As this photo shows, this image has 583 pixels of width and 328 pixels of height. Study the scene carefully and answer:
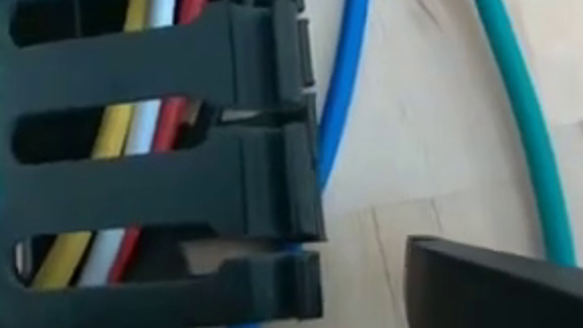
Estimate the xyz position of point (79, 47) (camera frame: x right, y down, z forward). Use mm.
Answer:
(-29, -16, 89)

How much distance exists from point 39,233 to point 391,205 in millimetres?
65

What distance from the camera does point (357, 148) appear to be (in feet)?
0.410

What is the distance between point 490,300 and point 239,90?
0.042 meters

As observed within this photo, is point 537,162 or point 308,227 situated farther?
point 537,162

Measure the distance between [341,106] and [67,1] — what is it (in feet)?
0.177

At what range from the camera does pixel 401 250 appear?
0.122 m

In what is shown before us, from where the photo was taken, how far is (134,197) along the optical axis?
85 millimetres

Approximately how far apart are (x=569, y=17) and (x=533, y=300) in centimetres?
7.2

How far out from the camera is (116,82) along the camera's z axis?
0.088m

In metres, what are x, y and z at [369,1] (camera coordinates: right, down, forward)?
(0.015, -0.032, 0.128)

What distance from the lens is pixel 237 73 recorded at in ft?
0.286

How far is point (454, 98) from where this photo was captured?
0.126m

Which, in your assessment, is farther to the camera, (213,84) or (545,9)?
(545,9)

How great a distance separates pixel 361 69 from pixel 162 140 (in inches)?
2.01

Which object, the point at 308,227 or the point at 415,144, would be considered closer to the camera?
the point at 308,227

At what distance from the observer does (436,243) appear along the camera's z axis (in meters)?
0.102

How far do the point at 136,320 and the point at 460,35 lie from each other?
83 millimetres

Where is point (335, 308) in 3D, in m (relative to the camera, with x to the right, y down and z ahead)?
(0.008, 0.026, 0.121)

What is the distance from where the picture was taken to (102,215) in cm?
8.5

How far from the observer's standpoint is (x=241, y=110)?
0.285ft
